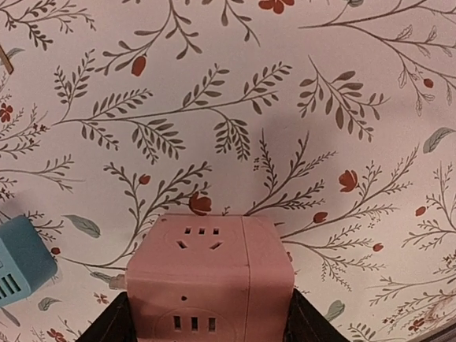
**Question:** If we cropped this photo down to only its left half, would the teal power strip still be in it?
**Answer:** yes

**Question:** After rotating the image a quarter turn to the right, would the teal power strip sit above or below the pink cube at pixel <209, 279>?
**Answer:** above

**Question:** Would the teal power strip need a longer hook than the pink cube at pixel <209, 279> to pull it in to the camera?
**Answer:** yes

